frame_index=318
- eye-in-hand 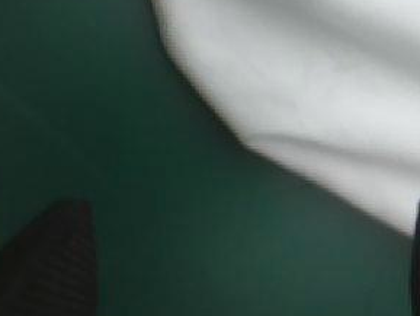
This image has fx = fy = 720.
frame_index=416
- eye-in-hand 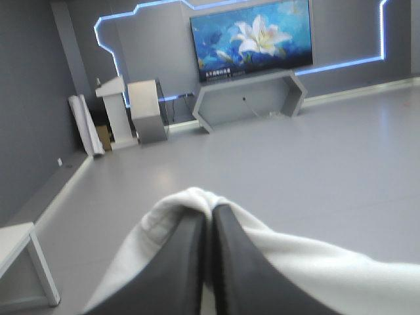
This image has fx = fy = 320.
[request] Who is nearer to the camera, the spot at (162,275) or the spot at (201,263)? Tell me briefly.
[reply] That's the spot at (162,275).
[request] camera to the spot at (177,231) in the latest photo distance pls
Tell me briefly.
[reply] About 9.4 centimeters from the camera.
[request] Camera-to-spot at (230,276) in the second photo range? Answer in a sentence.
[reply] The spot at (230,276) in the second photo sits about 7.3 centimeters away.
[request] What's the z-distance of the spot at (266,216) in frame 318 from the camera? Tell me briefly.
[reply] Approximately 22.3 centimeters.
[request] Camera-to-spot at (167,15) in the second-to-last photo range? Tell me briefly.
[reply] 20.6 centimeters from the camera.
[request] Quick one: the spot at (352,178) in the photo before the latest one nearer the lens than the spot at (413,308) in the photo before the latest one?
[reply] No.
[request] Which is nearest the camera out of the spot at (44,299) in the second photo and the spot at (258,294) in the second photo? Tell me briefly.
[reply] The spot at (258,294) in the second photo, I think.
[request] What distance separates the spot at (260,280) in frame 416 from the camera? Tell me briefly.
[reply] 7.1 centimeters, roughly.
